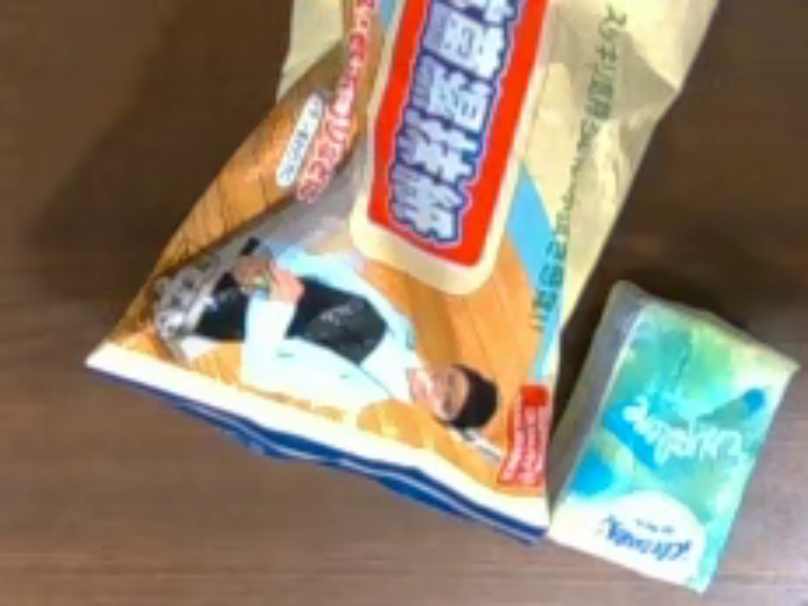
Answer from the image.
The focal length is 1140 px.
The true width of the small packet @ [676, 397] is 54 millimeters.
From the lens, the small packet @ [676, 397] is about 318 millimeters away.
